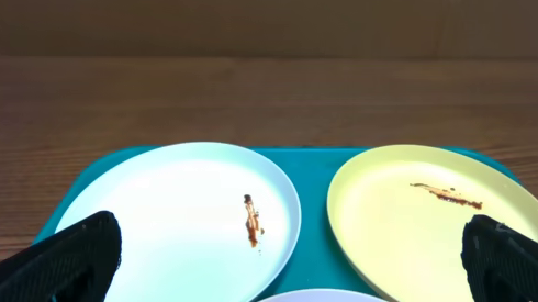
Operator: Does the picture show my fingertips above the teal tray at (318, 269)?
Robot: Yes.
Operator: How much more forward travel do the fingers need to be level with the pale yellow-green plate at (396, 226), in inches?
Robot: 6.1 in forward.
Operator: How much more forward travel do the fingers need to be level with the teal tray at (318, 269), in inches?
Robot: 4.4 in forward.
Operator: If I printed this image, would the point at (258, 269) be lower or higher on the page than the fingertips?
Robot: The point at (258, 269) is lower in the image.
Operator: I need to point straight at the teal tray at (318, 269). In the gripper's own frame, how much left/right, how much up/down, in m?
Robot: To center the teal tray at (318, 269) on the tool axis, the gripper moves 0.021 m to the right and 0.153 m down.
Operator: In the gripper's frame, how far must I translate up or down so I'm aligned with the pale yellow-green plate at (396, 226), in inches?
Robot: In the end effector's frame, the vertical correction needed to align with the pale yellow-green plate at (396, 226) is 6.0 in down.
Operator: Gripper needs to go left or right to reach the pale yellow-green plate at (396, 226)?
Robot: Right, that's it.
